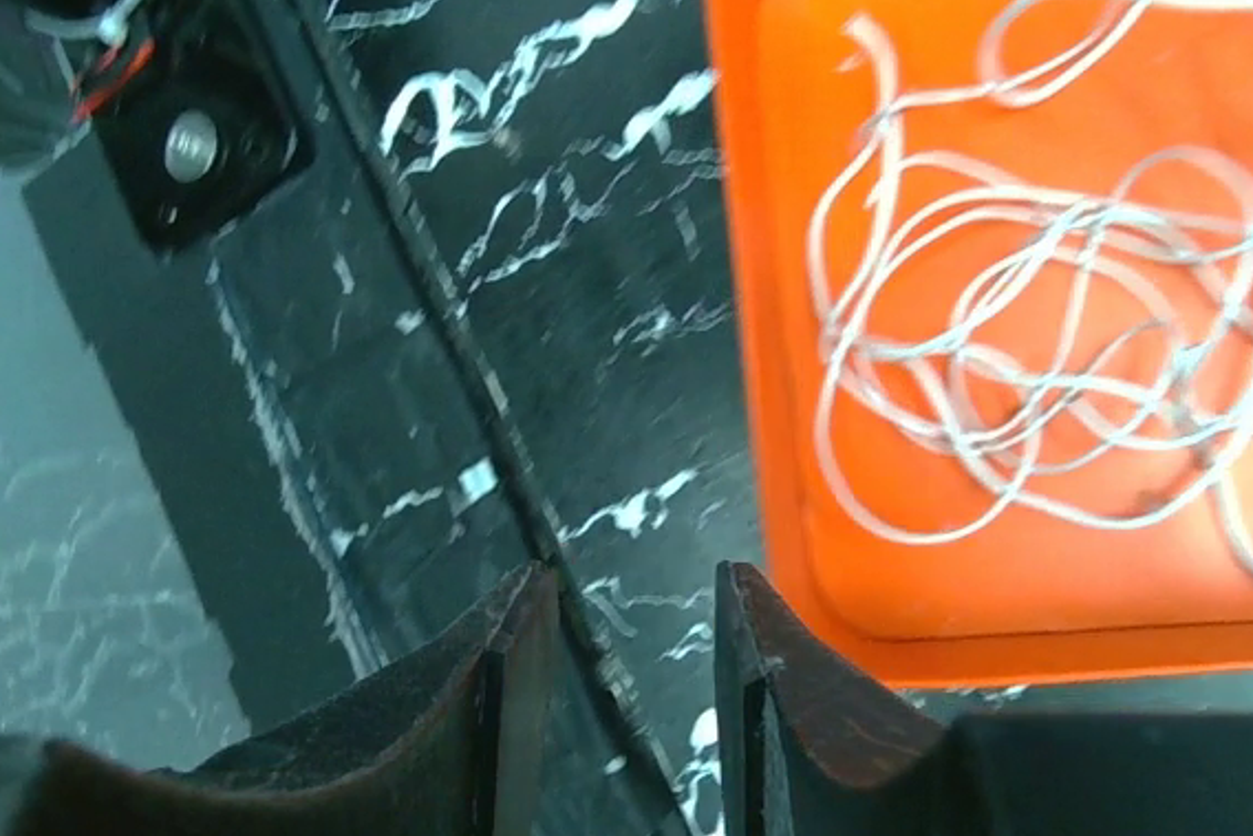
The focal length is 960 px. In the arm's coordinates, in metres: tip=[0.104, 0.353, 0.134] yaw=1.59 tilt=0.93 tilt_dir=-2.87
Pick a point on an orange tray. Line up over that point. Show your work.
Orange tray: at (1037, 603)
Going straight down, the gripper lands at: (771, 540)
Offset right in the image ≈ 0.066 m
Offset up in the image ≈ -0.016 m
Image right, in the arm's axes = (cos(yaw), sin(yaw)) = (cos(1.59), sin(1.59)) = (-0.019, 1.000)
Image up, in the arm's axes = (-sin(yaw), cos(yaw)) = (-1.000, -0.019)
Move = offset right × image right + offset up × image up = 0.066 × (-0.019, 1.000) + (-0.016) × (-1.000, -0.019) = (0.015, 0.066) m
Target = tip + move = (0.104, 0.353) + (0.015, 0.066) = (0.119, 0.419) m
Length of the move = √(0.015² + 0.066²) = 0.068 m
Lined up already (within 0.02 m)? 0.068 ≥ 0.02, so no
